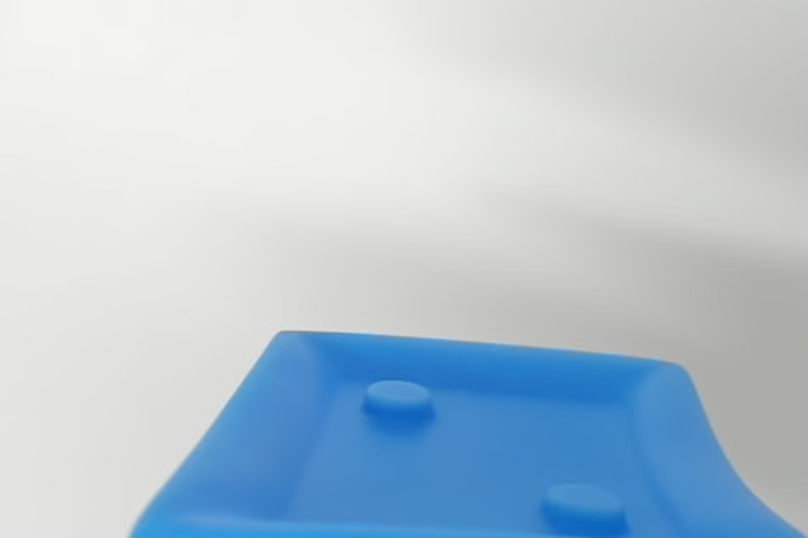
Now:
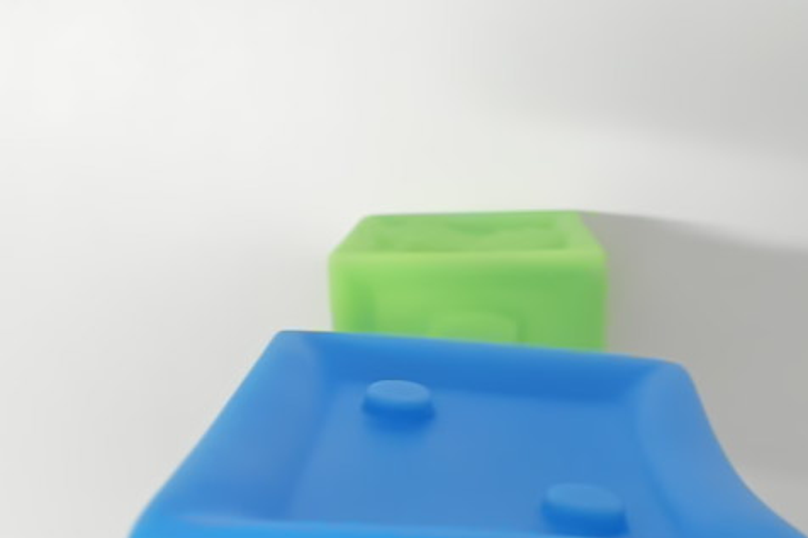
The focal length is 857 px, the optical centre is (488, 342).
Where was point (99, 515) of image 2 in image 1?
out of view
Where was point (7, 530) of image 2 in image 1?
out of view
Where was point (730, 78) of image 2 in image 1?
out of view
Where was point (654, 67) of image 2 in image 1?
out of view
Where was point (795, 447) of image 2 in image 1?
out of view
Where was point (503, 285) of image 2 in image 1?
out of view
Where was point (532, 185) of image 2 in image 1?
out of view
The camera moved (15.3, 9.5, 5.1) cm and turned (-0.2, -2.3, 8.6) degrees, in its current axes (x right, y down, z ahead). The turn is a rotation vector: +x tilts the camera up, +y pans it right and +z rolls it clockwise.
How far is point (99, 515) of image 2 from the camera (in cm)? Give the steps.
In image 1: out of view, so can't triangulate
Depth by eye ≈ 23.3 cm
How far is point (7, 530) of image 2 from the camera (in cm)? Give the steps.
In image 1: out of view, so can't triangulate
Depth by eye ≈ 23.4 cm
